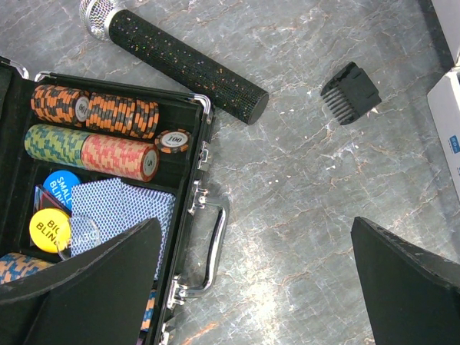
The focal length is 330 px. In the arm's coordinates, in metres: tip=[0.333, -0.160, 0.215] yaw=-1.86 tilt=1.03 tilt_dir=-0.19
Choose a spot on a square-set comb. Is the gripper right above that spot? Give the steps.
Square-set comb: at (349, 94)
Going straight down, the gripper lands at: (287, 229)
Error right in the image ≈ 0.066 m
Error up in the image ≈ 0.137 m
Image right, in the arm's axes = (cos(yaw), sin(yaw)) = (cos(-1.86), sin(-1.86)) = (-0.285, -0.958)
Image up, in the arm's axes = (-sin(yaw), cos(yaw)) = (0.958, -0.285)
Move = error right × image right + error up × image up = 0.066 × (-0.285, -0.958) + 0.137 × (0.958, -0.285) = (0.112, -0.102) m
Goal = tip + move = (0.333, -0.160) + (0.112, -0.102) = (0.445, -0.262) m
Length of the move = √(0.112² + (-0.102)²) = 0.151 m
Lined up (within 0.02 m)? 0.151 ≥ 0.02, so no
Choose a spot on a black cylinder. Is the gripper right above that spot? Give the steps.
Black cylinder: at (163, 51)
Going straight down, the gripper lands at: (287, 229)
Error right in the image ≈ -0.123 m
Error up in the image ≈ 0.181 m
Image right, in the arm's axes = (cos(yaw), sin(yaw)) = (cos(-1.86), sin(-1.86)) = (-0.285, -0.958)
Image up, in the arm's axes = (-sin(yaw), cos(yaw)) = (0.958, -0.285)
Move = error right × image right + error up × image up = -0.123 × (-0.285, -0.958) + 0.181 × (0.958, -0.285) = (0.208, 0.066) m
Goal = tip + move = (0.333, -0.160) + (0.208, 0.066) = (0.541, -0.094) m
Length of the move = √(0.208² + 0.066²) = 0.218 m
Lined up (within 0.02 m)? 0.218 ≥ 0.02, so no
